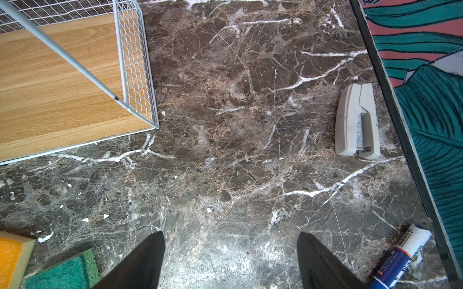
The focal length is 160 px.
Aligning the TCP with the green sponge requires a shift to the left.
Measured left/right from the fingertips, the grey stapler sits 18.1cm right.
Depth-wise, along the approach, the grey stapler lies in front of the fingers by 15.9cm.
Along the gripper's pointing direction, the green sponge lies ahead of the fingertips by 5.5cm.
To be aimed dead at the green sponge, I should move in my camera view down.
